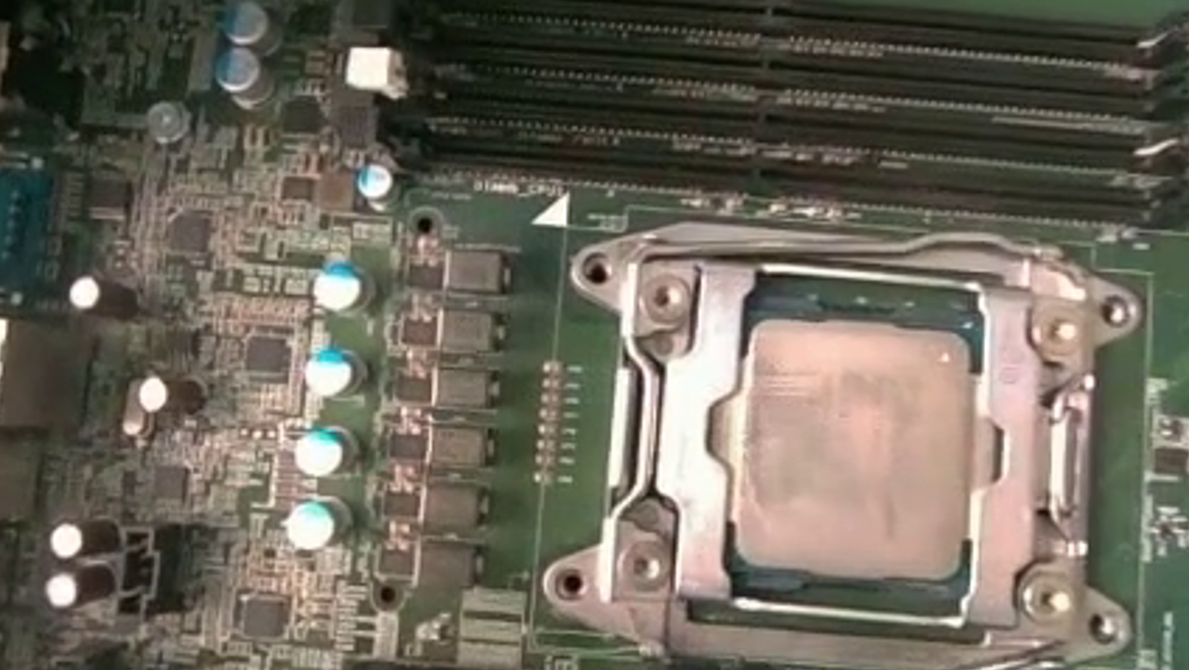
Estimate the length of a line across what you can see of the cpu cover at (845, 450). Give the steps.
True span ≈ 8.3 cm
Opposite edges: (613, 441), (1089, 461)
Span in pixels = sqrt((1089 - 613)^2 + (461 - 441)^2) = 476 px
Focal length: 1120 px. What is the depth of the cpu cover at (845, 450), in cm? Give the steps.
Distance = focal length * true span / span in pixels = 1120 * 8.3 / 476 = 19.5 cm
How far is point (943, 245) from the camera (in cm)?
20.2
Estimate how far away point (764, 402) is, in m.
0.192
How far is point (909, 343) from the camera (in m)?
0.192
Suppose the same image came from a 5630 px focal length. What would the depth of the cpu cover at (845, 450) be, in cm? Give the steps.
Distance = focal length * true span / span in pixels = 5630 * 8.3 / 476 = 98.2 cm
